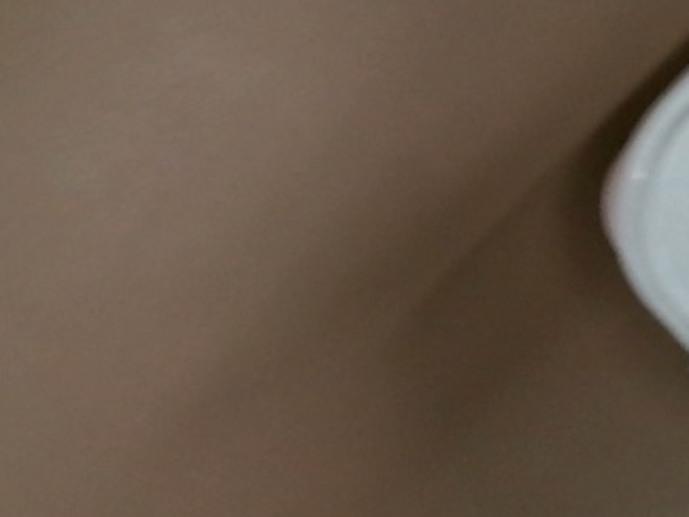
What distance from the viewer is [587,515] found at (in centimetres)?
40.7

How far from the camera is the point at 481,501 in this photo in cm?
41.1

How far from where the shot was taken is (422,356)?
1.305 ft

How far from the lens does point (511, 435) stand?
15.81 inches

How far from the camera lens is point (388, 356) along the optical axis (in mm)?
398

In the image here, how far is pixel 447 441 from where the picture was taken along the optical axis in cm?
40.6

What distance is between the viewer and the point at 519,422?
399 mm
